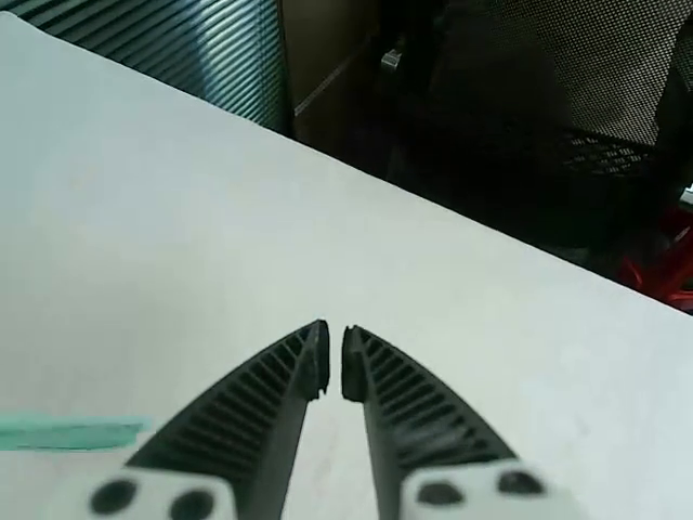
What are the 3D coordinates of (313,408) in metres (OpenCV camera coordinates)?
(-0.031, 0.107, 0.353)

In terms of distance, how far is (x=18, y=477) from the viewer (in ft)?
0.996

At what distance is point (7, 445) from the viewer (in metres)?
0.312

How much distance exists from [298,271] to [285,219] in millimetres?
57

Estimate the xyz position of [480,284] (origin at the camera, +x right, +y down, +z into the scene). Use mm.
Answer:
(110, 21, 433)

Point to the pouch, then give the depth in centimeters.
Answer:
(70, 434), 32.2 centimeters

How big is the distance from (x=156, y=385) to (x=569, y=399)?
31.3 centimetres

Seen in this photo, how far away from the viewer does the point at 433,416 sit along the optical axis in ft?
0.326

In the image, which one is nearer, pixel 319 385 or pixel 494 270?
pixel 319 385

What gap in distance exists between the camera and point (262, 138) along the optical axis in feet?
1.627

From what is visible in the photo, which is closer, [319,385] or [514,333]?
[319,385]

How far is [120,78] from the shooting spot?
1.698 ft

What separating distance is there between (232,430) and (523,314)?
37.1cm

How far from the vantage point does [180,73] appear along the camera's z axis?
97.0 cm

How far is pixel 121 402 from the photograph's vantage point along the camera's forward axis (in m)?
0.338

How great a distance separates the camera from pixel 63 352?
1.153 ft

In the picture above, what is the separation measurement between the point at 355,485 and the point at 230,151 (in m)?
0.324
